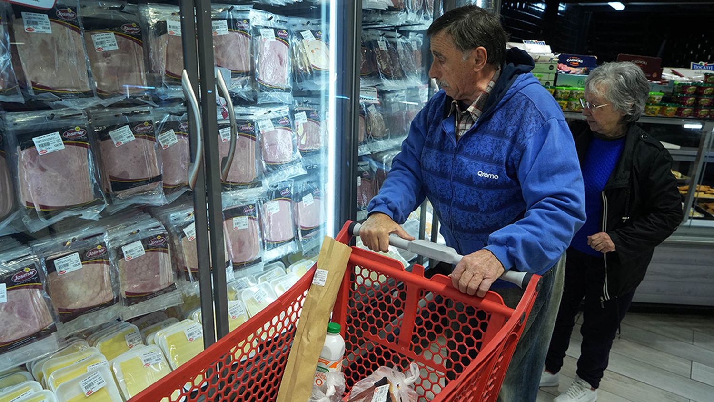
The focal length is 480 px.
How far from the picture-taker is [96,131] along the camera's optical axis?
5.42ft

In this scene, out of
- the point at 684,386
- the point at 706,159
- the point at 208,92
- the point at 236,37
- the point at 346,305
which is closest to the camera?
the point at 346,305

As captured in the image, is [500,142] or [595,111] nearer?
[500,142]

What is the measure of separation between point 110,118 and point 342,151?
3.60 ft

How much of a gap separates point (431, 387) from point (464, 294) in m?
0.25

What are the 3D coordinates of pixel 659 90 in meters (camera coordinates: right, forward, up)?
(2.09, 3.30, 0.76)

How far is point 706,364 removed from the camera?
282cm

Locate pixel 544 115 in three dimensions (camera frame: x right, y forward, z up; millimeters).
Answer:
(531, 1347, 243)

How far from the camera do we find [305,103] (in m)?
2.45

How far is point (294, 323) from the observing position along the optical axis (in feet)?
4.10

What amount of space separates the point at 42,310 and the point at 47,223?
11.2 inches

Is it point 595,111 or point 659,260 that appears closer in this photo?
point 595,111

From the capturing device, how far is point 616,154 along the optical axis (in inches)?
87.2

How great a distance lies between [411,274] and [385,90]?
185 cm

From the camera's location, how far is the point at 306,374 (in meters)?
1.18

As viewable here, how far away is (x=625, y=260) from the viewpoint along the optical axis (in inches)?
85.8

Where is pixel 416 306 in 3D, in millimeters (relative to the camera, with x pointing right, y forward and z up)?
(153, 1227, -271)

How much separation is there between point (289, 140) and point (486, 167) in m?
1.18

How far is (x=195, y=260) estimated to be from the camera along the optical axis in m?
1.99

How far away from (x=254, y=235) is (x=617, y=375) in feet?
7.06

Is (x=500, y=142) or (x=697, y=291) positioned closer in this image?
(x=500, y=142)

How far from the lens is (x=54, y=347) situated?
159cm

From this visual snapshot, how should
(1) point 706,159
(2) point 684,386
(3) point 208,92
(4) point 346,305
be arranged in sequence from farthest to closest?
(1) point 706,159
(2) point 684,386
(3) point 208,92
(4) point 346,305
